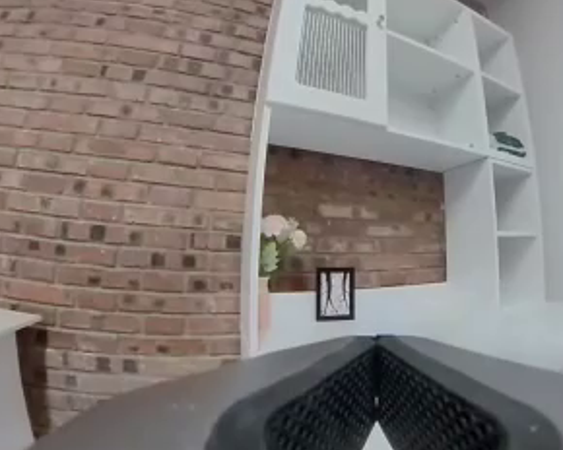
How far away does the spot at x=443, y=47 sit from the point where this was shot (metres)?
roughly 0.971 metres
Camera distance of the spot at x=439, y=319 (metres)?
roughly 0.953 metres
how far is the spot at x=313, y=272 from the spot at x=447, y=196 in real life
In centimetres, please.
roughly 58.3 centimetres
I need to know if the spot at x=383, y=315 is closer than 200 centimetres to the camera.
yes
